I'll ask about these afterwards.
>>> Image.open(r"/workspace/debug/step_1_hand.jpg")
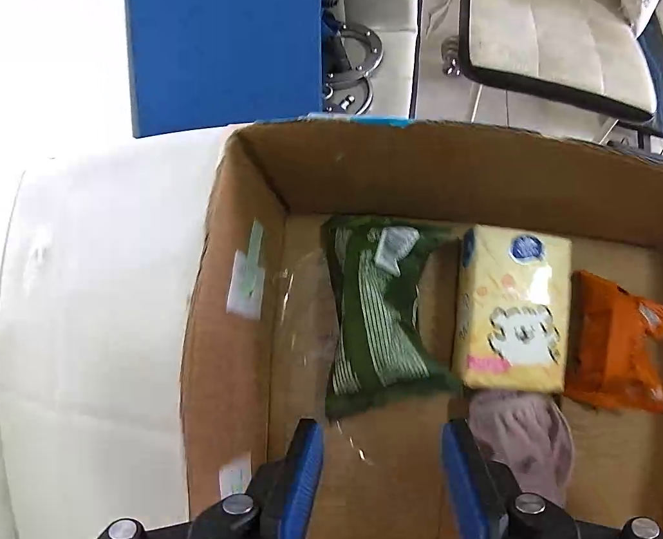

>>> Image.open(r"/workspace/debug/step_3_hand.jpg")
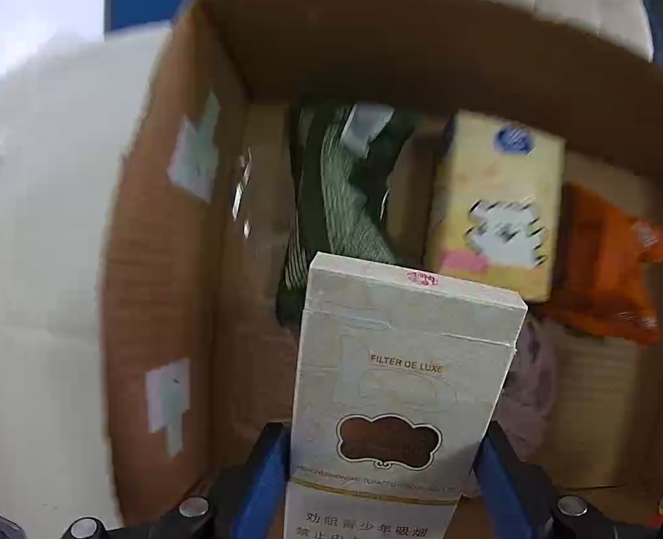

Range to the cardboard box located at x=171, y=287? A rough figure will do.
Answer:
17 centimeters.
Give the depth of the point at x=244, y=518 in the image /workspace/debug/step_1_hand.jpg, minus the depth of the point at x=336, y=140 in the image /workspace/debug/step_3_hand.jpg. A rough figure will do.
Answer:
-11 centimeters.
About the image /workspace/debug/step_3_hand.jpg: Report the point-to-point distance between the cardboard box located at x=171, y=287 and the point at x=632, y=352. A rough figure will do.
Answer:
28 centimeters.
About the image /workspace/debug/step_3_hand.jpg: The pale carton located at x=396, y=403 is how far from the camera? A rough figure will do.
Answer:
9 centimeters.
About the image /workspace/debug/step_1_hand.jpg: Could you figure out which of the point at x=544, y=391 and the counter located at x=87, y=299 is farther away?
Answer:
The counter located at x=87, y=299.
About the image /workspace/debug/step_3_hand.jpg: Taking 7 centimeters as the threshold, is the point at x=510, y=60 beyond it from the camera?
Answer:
Yes.
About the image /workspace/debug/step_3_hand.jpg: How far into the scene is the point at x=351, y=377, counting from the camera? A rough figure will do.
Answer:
9 centimeters.
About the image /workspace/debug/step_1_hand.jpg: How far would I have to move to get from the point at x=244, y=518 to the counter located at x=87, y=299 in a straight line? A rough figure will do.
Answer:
29 centimeters.
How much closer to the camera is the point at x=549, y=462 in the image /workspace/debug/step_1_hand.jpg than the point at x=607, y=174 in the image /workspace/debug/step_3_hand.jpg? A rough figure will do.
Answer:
3 centimeters.
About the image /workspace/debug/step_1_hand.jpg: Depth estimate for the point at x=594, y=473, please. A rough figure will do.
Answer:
20 centimeters.
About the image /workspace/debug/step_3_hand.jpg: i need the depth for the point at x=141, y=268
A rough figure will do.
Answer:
15 centimeters.
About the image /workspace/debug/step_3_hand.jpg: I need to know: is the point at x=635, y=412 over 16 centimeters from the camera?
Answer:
Yes.
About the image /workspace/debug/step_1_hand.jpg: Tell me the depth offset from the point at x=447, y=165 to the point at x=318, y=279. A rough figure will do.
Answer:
7 centimeters.
